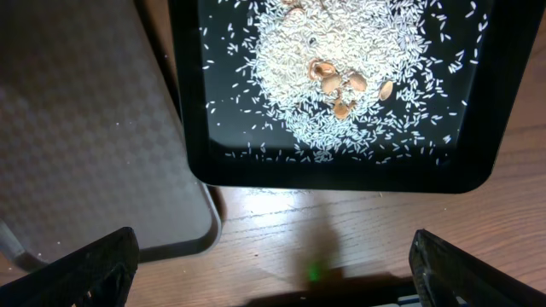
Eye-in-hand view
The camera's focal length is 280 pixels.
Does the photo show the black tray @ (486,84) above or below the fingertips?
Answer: The black tray @ (486,84) appears above the fingertips in the photo.
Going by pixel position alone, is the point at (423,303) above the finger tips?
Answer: No.
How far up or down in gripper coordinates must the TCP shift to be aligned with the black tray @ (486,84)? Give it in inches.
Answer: Move the gripper 1.0 in up.
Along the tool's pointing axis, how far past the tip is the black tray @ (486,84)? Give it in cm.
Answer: Approximately 17.2 cm.
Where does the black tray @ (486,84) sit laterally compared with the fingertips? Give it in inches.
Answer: Best guess: 7.4 in right.
